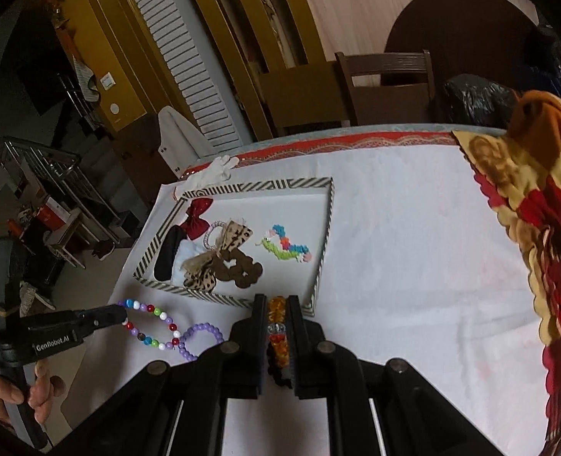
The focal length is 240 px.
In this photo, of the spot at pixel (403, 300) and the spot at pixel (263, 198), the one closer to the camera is the spot at pixel (403, 300).
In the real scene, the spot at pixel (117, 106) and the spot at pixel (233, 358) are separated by 137.2 centimeters, point to point.
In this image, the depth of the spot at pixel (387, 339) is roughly 22.1 centimeters.
